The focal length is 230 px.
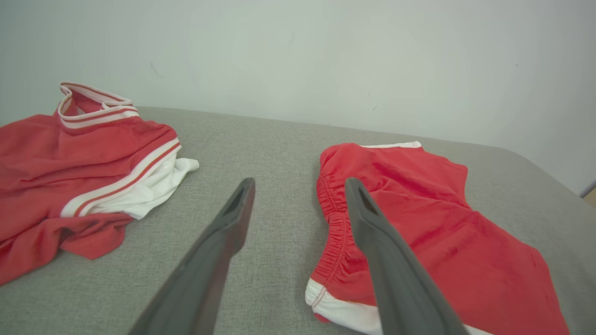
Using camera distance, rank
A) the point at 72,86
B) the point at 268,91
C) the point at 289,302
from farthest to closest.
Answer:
the point at 268,91, the point at 72,86, the point at 289,302

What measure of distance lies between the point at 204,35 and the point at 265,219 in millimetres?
465

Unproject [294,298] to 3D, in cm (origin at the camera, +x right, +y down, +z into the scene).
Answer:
(-0.1, 11.9, 19.4)

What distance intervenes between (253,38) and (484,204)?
1.801 feet

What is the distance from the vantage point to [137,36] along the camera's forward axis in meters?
0.490

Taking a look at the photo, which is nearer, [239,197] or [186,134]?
[239,197]

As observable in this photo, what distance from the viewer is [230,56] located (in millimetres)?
532

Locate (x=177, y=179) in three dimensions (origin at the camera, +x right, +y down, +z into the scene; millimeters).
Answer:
(-137, 22, 261)

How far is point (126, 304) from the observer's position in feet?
0.559

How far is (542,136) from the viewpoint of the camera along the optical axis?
774mm

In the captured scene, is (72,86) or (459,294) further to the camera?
(72,86)

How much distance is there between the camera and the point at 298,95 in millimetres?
602

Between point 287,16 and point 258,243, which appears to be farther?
point 287,16

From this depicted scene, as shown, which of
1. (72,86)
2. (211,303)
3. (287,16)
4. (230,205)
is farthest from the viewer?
(287,16)

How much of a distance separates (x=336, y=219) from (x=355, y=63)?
0.485 m

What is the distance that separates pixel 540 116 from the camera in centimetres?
72.1

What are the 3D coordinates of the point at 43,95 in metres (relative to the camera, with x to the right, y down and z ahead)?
(-0.636, -0.166, 0.539)

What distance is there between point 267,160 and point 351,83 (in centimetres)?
38.9

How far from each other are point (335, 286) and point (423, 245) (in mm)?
128

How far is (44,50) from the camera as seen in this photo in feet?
1.585

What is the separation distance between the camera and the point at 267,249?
22.1cm

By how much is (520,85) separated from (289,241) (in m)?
0.859

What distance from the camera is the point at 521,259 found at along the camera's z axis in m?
0.251
